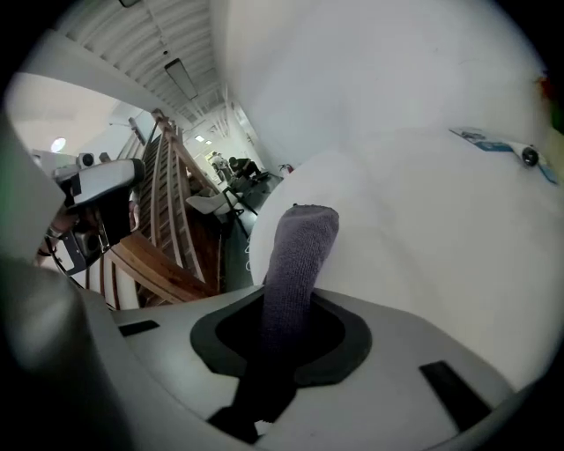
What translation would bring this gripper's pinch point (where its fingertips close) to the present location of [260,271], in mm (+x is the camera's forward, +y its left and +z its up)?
(49, 21, -7)

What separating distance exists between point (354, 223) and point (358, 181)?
0.307 ft

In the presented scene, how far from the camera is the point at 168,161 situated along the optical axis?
4.201 feet

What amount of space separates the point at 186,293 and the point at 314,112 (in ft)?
4.31

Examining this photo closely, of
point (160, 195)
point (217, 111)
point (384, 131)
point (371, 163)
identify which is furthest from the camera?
point (217, 111)

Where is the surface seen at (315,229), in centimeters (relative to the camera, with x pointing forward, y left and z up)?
(10.2, -2.5, -0.6)

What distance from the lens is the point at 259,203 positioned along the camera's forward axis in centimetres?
238.3

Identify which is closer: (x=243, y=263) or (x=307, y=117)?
(x=307, y=117)

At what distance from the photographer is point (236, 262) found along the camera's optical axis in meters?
1.42

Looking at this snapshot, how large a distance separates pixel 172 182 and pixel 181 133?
2712mm

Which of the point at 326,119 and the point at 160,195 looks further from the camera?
the point at 160,195

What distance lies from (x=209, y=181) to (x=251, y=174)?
4.428 feet

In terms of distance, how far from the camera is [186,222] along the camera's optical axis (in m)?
1.24

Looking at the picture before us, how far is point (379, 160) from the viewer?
0.669 ft

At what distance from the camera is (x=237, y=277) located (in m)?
1.27

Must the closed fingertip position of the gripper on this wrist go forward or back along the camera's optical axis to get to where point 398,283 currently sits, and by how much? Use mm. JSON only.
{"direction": "back", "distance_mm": 28}

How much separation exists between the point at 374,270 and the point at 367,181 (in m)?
0.15

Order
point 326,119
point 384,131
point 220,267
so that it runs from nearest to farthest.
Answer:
point 384,131
point 326,119
point 220,267

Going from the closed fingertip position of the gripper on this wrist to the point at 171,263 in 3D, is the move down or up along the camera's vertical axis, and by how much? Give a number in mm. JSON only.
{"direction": "down", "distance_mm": 180}

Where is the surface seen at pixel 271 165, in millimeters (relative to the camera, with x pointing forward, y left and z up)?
(2605, 235, 1170)

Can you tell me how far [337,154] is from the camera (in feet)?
1.00

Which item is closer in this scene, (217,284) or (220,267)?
(217,284)

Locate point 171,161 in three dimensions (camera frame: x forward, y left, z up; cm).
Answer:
(132.8, 143.2, 77.8)

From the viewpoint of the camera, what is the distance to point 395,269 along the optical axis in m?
0.09

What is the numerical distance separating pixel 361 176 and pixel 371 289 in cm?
18.0

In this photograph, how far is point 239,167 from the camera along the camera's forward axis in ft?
10.42

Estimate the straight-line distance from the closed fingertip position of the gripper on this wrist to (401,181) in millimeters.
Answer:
206
